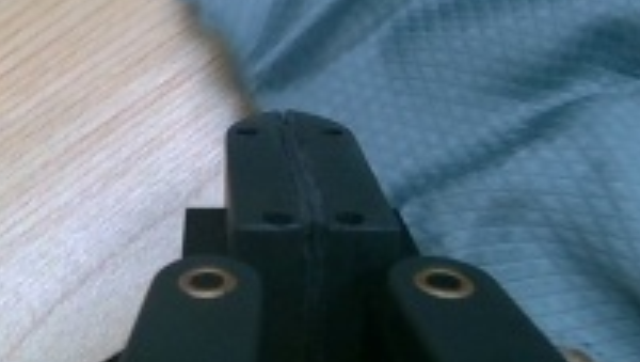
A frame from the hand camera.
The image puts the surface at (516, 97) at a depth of 0.126 m.
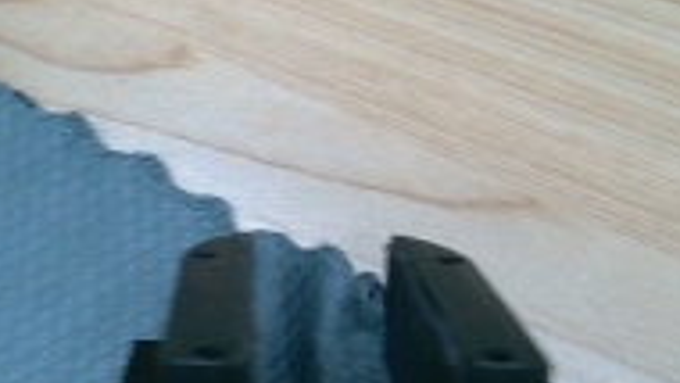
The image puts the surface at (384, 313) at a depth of 0.094 m.
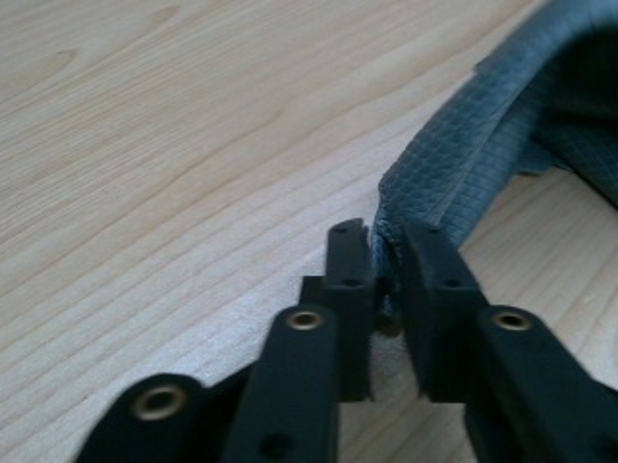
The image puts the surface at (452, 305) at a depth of 0.069 m.
